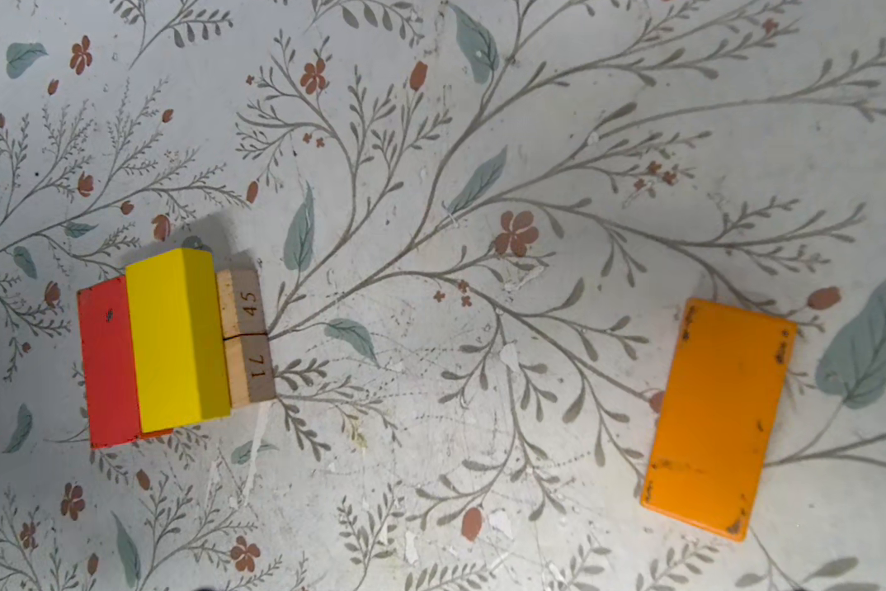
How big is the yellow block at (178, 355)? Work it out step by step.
Real span ≈ 6.0 cm
Endpoints: (166, 251), (187, 425)
Span in pixels = √((187 - 166)² + (425 - 251)²) = 175 px
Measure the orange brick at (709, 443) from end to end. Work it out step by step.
Real span ≈ 5.7 cm
Endpoints: (690, 523), (743, 310)
Span in pixels = √((743 - 690)² + (523 - 310)²) = 219 px
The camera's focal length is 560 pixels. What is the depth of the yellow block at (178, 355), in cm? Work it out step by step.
Distance from the camera = focal length × real span / span in pixels = 560 × 6.0 / 175 = 19.2 cm
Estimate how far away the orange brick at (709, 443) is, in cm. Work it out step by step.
Distance from the camera = focal length × real span / span in pixels = 560 × 5.7 / 219 = 14.6 cm
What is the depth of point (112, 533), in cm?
25.1
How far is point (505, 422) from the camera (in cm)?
18.8
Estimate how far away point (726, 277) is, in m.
0.166
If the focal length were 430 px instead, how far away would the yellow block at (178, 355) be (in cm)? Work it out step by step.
Distance from the camera = focal length × real span / span in pixels = 430 × 6.0 / 175 = 14.7 cm
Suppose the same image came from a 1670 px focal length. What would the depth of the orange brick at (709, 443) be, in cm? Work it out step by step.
Distance from the camera = focal length × real span / span in pixels = 1670 × 5.7 / 219 = 43.5 cm
